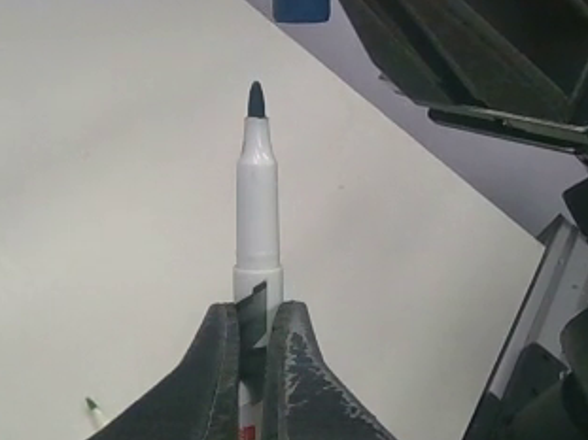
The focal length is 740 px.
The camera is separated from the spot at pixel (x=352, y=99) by 26.8 in.
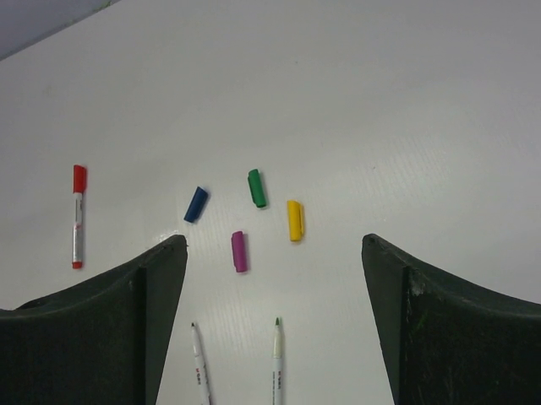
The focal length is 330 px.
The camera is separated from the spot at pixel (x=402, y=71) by 13.8 in.
